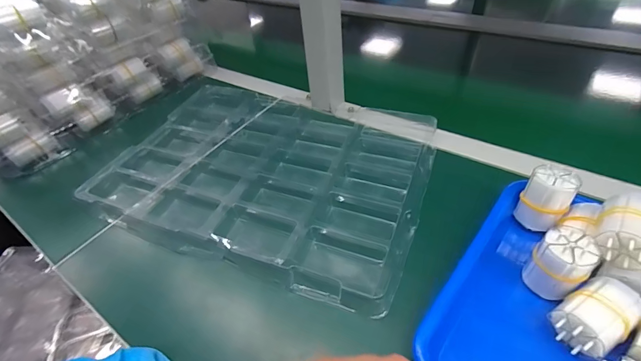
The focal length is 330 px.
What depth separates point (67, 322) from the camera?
0.55 meters

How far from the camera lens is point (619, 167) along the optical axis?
1514 millimetres

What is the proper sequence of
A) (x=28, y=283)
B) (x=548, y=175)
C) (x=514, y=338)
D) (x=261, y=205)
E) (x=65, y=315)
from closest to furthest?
(x=514, y=338)
(x=548, y=175)
(x=261, y=205)
(x=65, y=315)
(x=28, y=283)

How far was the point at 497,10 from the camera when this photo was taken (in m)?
1.18

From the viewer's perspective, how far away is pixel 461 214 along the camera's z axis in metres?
0.39

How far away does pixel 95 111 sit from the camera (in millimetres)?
565

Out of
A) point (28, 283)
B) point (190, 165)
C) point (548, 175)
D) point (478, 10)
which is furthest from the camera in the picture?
point (478, 10)

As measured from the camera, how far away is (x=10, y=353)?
1.740ft

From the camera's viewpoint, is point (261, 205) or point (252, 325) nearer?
point (252, 325)

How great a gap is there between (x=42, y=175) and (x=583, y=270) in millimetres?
690

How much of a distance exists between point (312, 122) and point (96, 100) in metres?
0.37

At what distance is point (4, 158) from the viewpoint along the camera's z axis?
19.01 inches

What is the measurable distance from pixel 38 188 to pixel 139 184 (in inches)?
7.07

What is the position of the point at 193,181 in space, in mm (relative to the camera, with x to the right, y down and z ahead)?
(-176, 2, 457)

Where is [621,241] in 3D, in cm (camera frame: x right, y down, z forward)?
(23.2, 4.7, 25.5)

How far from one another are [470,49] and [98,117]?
4.092ft

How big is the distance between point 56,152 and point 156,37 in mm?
261

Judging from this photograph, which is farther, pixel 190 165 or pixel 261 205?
pixel 190 165

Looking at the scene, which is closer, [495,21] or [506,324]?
[506,324]

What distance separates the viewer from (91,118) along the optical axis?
1.844ft

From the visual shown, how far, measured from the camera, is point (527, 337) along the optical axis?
28.4 centimetres

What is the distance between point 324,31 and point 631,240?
0.39m

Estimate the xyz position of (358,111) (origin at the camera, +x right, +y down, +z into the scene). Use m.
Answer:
(0.062, -0.112, 0.535)
